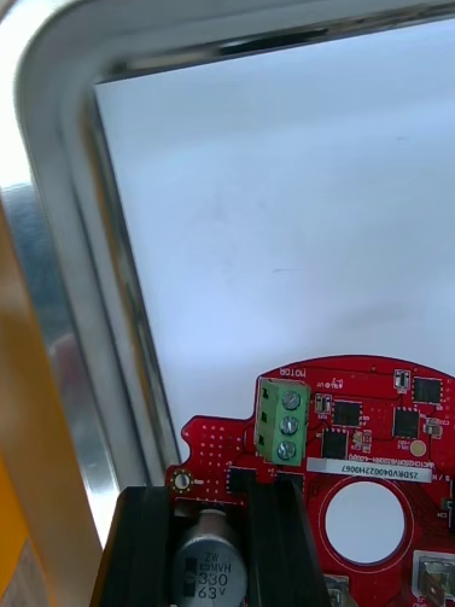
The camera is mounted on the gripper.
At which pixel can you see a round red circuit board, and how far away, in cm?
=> column 381, row 439, 11.0 cm
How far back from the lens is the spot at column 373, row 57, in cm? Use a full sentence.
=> Looking through the camera, the spot at column 373, row 57 is about 14.4 cm away.
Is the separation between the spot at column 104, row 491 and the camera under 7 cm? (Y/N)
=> N.
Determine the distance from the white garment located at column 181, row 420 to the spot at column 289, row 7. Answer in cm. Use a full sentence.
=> I can't tell, because I don't see any white garment.
